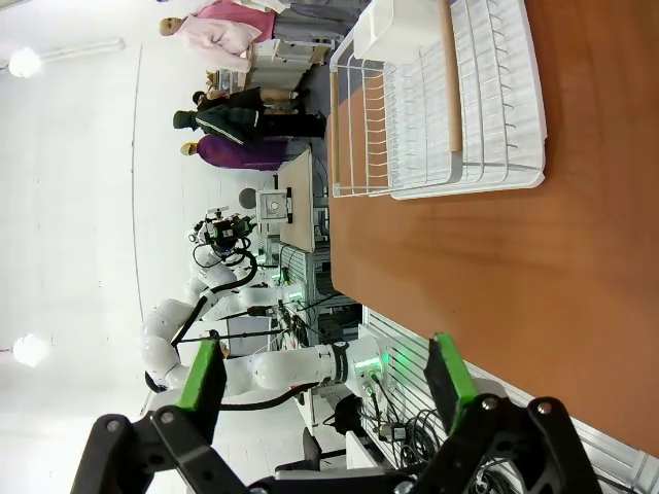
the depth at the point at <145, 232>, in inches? 153 inches.
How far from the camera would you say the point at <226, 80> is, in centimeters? 393 centimeters.
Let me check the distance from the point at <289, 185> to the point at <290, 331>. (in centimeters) 104 centimeters.
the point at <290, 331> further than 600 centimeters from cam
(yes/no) No.
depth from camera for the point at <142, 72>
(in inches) 148 inches.
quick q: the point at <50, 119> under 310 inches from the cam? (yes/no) Yes.
